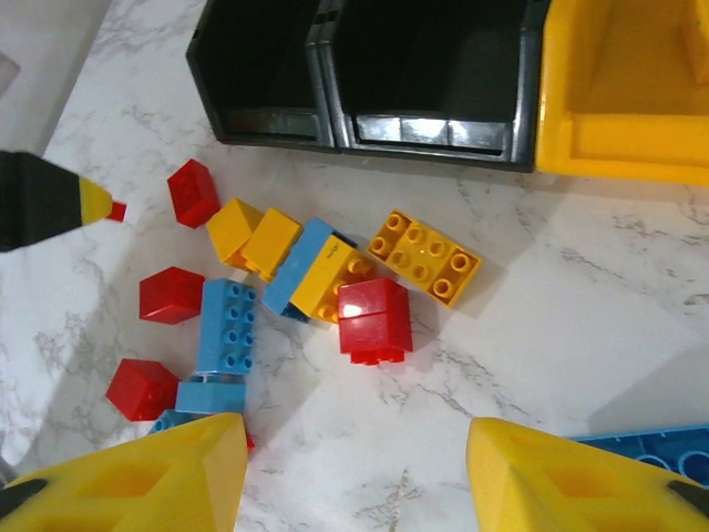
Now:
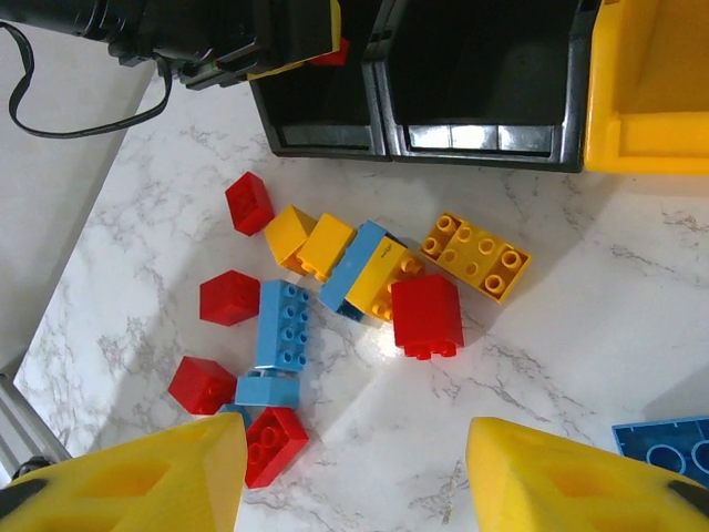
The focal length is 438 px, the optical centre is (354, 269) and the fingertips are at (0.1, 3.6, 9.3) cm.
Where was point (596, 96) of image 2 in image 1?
[548, 94]
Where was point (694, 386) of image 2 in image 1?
[638, 395]
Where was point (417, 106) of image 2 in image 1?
[365, 96]
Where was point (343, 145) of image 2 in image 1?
[290, 135]
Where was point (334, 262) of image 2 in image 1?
[279, 261]
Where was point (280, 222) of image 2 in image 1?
[224, 216]
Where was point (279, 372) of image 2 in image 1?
[223, 377]
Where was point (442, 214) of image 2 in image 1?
[391, 212]
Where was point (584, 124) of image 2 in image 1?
[536, 122]
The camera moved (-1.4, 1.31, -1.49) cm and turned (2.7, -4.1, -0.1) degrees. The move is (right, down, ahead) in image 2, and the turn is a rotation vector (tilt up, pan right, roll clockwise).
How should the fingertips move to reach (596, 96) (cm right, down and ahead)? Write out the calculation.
Same point in image 1: (548, 94)
Lens distortion: small
Without the rotation = (548, 94) rotated by (-2.7, 4.1, 0.1) degrees = (583, 112)
Parallax in y = 112 - 96 = 16 px
Pixels from centre = 112 - 269 = -157 px
Depth = (focal length * move down - pixels from centre * move ahead) / parallax = (438 * 1.31 - (-157) * (-1.49)) / 16 = (573.78 - 233.93) / 16 = 339.85 / 16 = 21.2 cm
Right of the camera ~ 11.9 cm
Down from the camera ~ -8.5 cm
Offset = (right, down, depth) - fingertips = (11.9, -8.5, 21.2) - (0.1, 3.6, 9.3) = (11.8, -12.1, 11.9) cm
If I closed now, would that point be between the fingertips? no
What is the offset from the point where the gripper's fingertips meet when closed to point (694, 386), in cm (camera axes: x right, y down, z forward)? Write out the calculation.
Same point in image 1: (638, 395)
Lens distortion: small
Without the rotation = (638, 395) rotated by (-2.7, 4.1, 0.1) degrees = (689, 425)
Parallax in y = 425 - 386 = 39 px
Pixels from centre = 425 - 269 = 156 px
Depth = (focal length * move down - pixels from centre * move ahead) / parallax = (438 * 1.31 - 156 * (-1.49)) / 39 = (573.78 - (-232.44)) / 39 = 806.22 / 39 = 20.7 cm
Right of the camera ~ 16.3 cm
Down from the camera ~ 5.6 cm
Offset = (right, down, depth) - fingertips = (16.3, 5.6, 20.7) - (0.1, 3.6, 9.3) = (16.2, 2.0, 11.4) cm
If I closed now, would that point be between the fingertips? no
